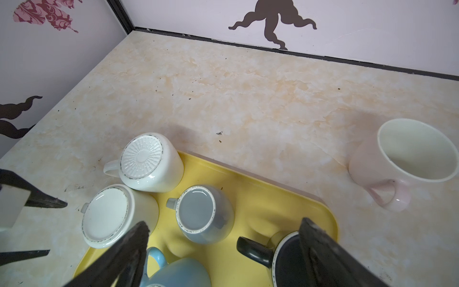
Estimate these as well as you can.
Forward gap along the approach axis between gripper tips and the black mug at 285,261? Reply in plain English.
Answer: 36 mm from the fingertips.
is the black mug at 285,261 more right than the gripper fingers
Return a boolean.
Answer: True
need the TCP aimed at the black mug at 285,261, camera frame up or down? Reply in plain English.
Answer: Should be down.
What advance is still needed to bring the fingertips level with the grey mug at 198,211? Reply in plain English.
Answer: Approximately 80 mm.
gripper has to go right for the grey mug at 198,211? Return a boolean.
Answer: False
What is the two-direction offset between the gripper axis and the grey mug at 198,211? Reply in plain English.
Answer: You'd move 33 mm left and 78 mm down.
